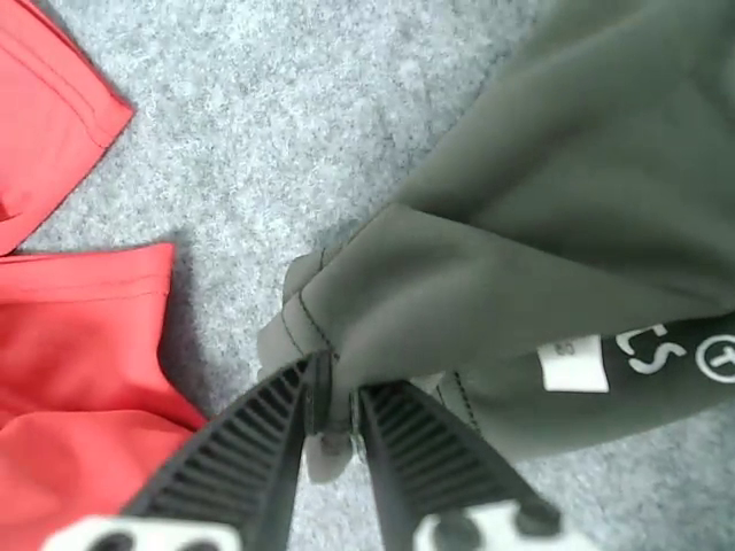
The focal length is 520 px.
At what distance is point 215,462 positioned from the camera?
9.0cm

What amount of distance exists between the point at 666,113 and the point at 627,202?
1.02 inches

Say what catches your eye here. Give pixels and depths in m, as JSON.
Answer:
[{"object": "red shirt", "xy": [69, 380], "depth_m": 0.196}, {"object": "dark green shirt", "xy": [551, 230], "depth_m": 0.141}]

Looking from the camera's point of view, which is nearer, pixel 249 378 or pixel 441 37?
pixel 441 37

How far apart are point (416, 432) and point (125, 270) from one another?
13.2cm

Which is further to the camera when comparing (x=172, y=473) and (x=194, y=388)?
(x=194, y=388)

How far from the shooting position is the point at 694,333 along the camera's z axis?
0.444ft

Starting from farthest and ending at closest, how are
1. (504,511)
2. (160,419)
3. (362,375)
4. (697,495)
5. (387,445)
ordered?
(160,419) > (697,495) > (362,375) > (387,445) > (504,511)

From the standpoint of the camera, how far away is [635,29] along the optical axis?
13.2 cm

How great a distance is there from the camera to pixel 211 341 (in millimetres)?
187

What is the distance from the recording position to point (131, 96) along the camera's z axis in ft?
0.614

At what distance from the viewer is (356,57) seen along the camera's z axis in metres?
0.167

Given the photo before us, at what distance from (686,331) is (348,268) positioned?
0.090 metres

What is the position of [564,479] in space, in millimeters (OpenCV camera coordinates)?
(62, 63, 162)

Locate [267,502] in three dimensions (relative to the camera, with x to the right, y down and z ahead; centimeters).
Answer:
(-1.6, 3.6, 8.3)

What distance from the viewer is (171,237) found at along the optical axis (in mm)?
188

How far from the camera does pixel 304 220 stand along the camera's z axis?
0.175 metres

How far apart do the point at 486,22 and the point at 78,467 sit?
18.1 cm
